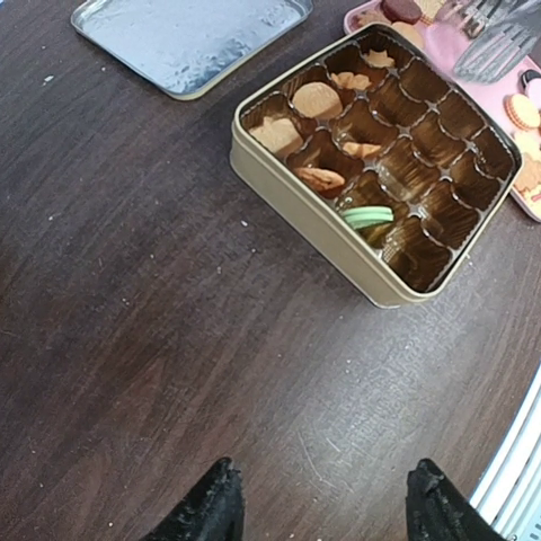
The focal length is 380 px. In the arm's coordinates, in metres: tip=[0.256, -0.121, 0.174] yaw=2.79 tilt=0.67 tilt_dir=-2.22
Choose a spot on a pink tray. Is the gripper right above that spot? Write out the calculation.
Pink tray: at (489, 95)
Going straight down, the gripper lands at: (269, 407)
Offset right in the picture ≈ 0.228 m
Offset up in the picture ≈ 0.317 m
Picture right, in the arm's axes = (cos(yaw), sin(yaw)) = (cos(2.79), sin(2.79)) = (-0.939, 0.344)
Picture up, in the arm's axes = (-sin(yaw), cos(yaw)) = (-0.344, -0.939)
Move = offset right * picture right + offset up * picture up = 0.228 * (-0.939, 0.344) + 0.317 * (-0.344, -0.939) = (-0.323, -0.219) m
Goal = tip + move = (0.256, -0.121) + (-0.323, -0.219) = (-0.067, -0.340) m
Length of the move = sqrt((-0.323)^2 + (-0.219)^2) = 0.390 m
Lined up (within 0.02 m)? 0.390 >= 0.02, so no
